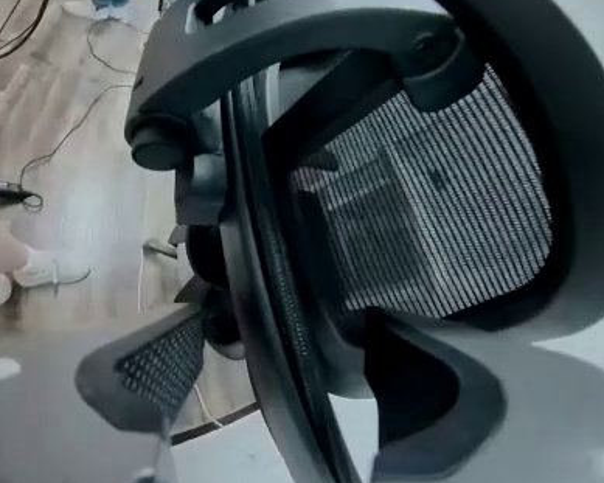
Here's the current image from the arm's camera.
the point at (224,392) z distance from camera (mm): 962
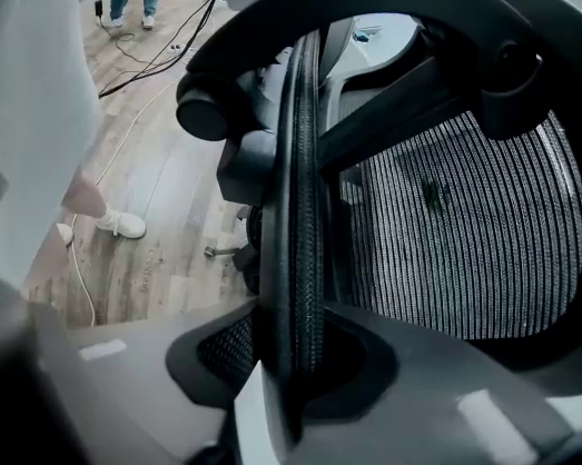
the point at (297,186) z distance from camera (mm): 84
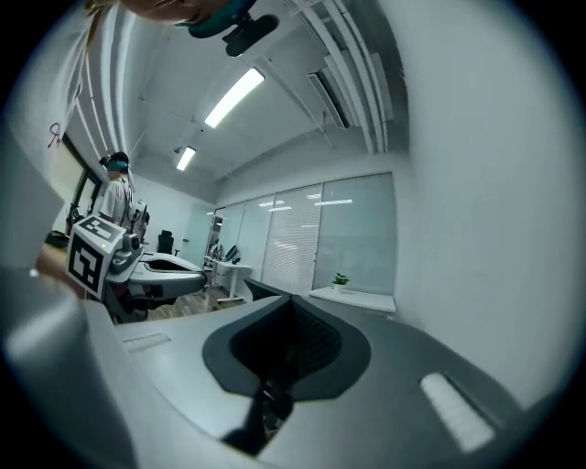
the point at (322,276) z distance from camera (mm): 2009
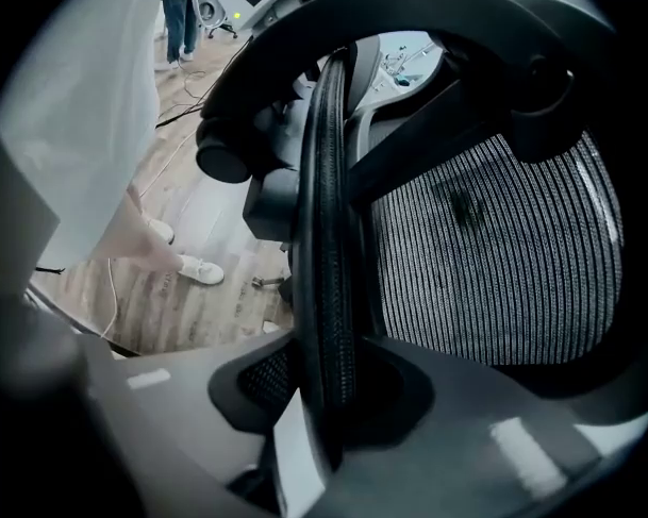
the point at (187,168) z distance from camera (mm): 755
